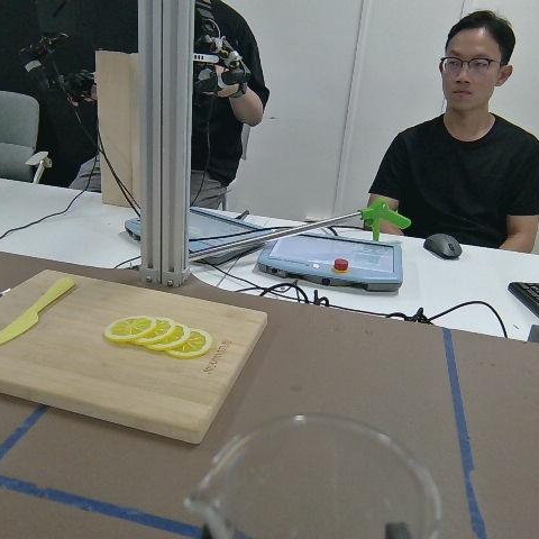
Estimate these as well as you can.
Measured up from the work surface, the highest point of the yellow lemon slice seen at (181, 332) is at 0.027 metres.
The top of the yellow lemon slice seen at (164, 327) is 0.029 metres above the work surface.
